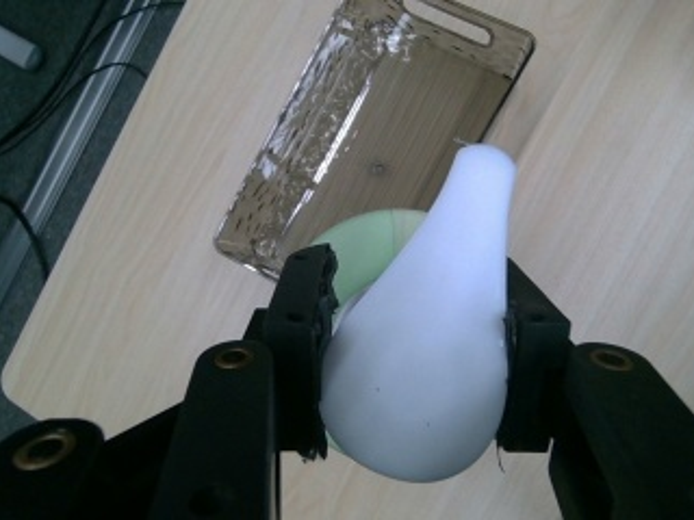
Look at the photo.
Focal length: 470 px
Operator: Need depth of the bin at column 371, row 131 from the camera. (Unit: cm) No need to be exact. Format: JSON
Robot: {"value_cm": 44}
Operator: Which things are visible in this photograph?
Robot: The photograph shows a black gripper, a white bulbous object, a pale green rounded object, a translucent brown basket, a light wood-grain table, dark cables and a metallic rail.
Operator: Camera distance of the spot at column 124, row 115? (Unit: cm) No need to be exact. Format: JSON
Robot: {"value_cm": 117}
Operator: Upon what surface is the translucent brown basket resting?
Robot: The translucent brown basket is resting on a light wood-grain table.
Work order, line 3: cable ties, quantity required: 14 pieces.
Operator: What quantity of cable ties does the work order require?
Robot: 14 pieces
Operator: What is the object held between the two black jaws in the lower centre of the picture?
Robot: It is a smooth, white, bulbous object that tapers to a narrow, rounded neck.
